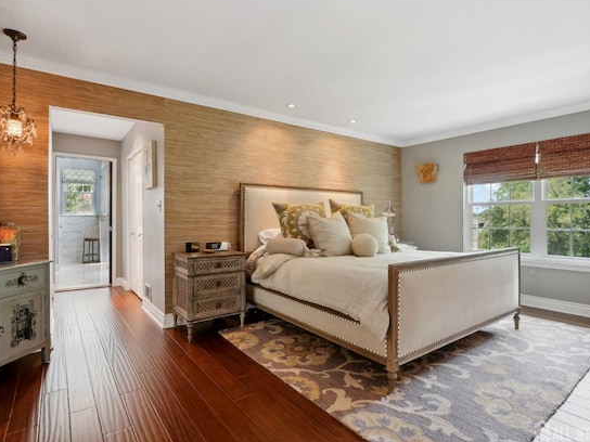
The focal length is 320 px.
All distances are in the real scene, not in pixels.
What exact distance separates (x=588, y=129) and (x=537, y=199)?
95 centimetres

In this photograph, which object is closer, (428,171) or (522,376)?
(522,376)

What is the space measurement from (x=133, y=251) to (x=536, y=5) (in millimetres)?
5108

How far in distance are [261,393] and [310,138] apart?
3.39 metres

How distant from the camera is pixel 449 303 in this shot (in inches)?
97.2

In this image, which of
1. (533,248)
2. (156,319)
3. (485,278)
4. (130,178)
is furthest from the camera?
(130,178)

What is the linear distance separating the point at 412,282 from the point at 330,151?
3.00m

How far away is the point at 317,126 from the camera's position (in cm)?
460

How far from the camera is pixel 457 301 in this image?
8.33 feet

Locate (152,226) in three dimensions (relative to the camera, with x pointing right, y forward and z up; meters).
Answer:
(-1.65, 3.81, -0.07)

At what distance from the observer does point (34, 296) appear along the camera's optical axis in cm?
247

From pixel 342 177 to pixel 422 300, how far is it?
2946 mm

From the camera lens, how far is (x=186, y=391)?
6.97 ft

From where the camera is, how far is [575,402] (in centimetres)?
196

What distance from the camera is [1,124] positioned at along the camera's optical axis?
2530mm

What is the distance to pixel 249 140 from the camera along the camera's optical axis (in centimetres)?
397

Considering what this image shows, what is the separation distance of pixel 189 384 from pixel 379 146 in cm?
451

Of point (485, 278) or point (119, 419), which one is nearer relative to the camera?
point (119, 419)

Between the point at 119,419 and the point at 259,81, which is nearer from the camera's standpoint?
the point at 119,419

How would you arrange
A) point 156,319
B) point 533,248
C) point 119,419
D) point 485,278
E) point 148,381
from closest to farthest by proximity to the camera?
1. point 119,419
2. point 148,381
3. point 485,278
4. point 156,319
5. point 533,248

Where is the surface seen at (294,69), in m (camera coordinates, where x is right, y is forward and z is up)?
(0.00, 2.95, 1.37)

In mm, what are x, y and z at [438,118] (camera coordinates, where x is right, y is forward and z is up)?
(1947, 4352, 1386)

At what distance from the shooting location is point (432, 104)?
3819 mm
